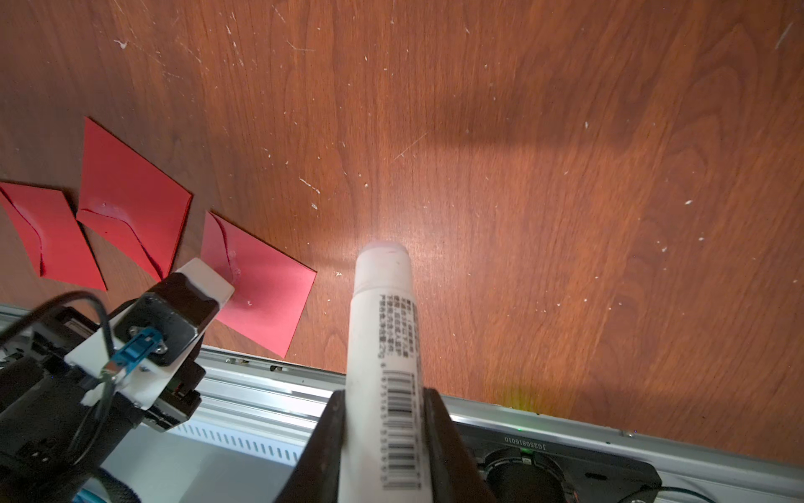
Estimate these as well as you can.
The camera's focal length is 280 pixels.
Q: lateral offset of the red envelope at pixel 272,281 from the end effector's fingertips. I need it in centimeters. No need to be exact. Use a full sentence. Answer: With respect to the gripper tips, the lateral displacement of the red envelope at pixel 272,281 is 10 centimeters to the left.
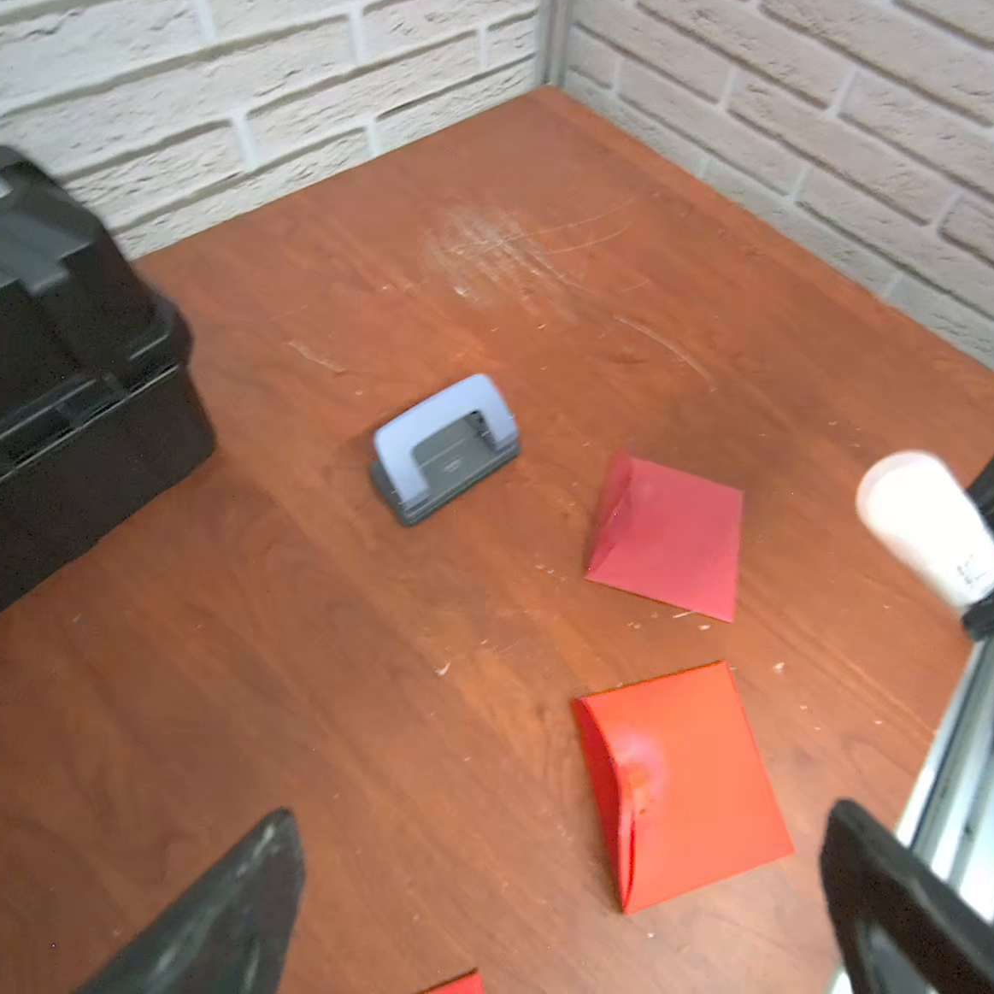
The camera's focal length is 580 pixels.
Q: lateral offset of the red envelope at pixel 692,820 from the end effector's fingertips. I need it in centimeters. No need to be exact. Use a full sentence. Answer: With respect to the gripper tips, the lateral displacement of the red envelope at pixel 692,820 is 7 centimeters to the right.
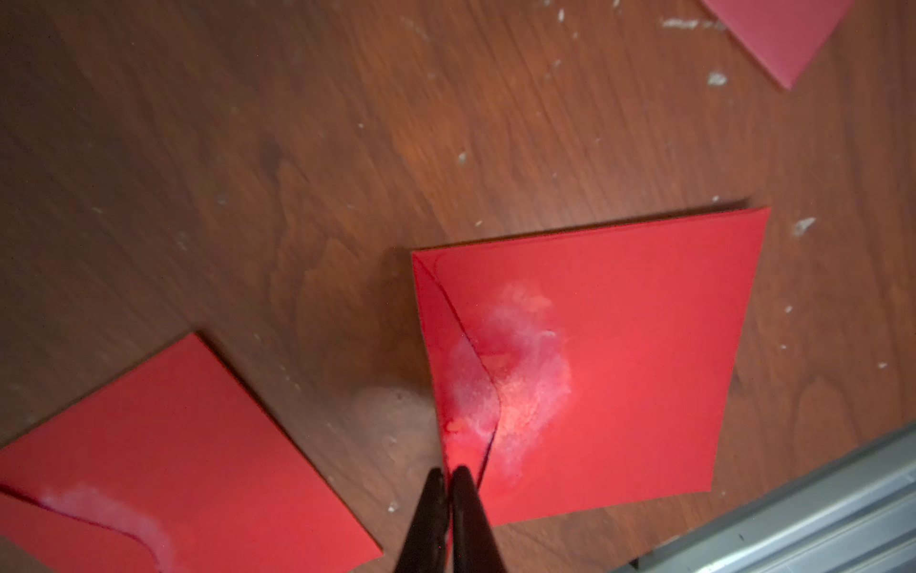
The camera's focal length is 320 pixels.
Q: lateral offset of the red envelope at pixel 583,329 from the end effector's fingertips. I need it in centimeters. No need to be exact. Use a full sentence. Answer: With respect to the gripper tips, the lateral displacement of the red envelope at pixel 583,329 is 4 centimeters to the right.
